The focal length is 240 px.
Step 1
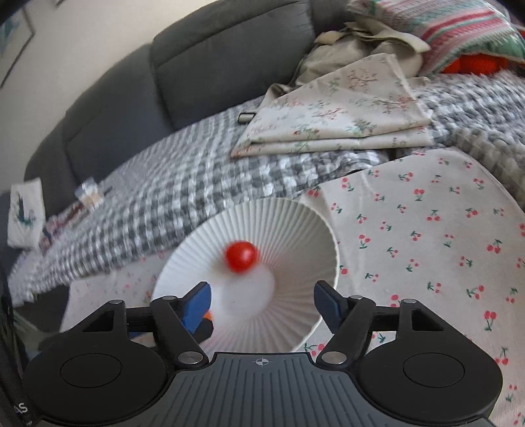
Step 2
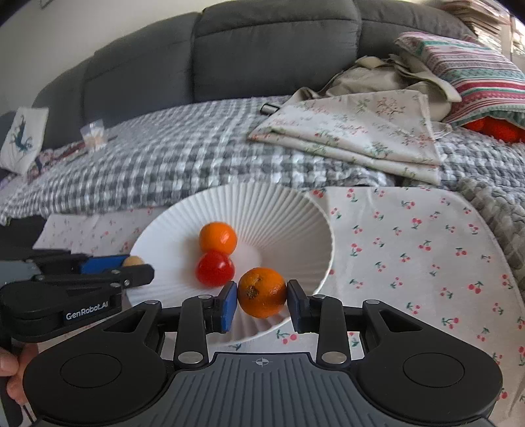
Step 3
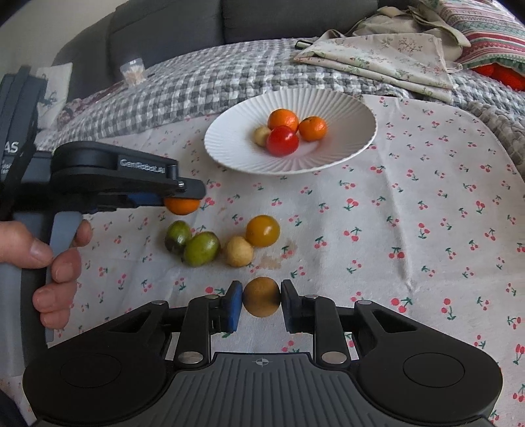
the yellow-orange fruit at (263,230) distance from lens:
207 millimeters
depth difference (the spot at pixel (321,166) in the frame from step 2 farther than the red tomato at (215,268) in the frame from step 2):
110 millimeters
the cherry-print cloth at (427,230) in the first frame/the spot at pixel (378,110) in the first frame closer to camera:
the cherry-print cloth at (427,230) in the first frame
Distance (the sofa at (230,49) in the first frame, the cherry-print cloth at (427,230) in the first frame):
743 millimeters
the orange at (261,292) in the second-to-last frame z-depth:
128 millimeters
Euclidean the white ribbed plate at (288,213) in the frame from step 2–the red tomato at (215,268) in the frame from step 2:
104 millimeters
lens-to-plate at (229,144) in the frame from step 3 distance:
294 millimeters
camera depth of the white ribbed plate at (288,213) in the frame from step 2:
274 millimeters
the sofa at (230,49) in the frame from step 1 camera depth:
618 millimeters
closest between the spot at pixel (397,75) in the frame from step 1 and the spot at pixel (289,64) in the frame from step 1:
the spot at pixel (397,75) in the frame from step 1
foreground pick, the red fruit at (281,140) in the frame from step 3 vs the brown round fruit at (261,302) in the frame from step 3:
the brown round fruit
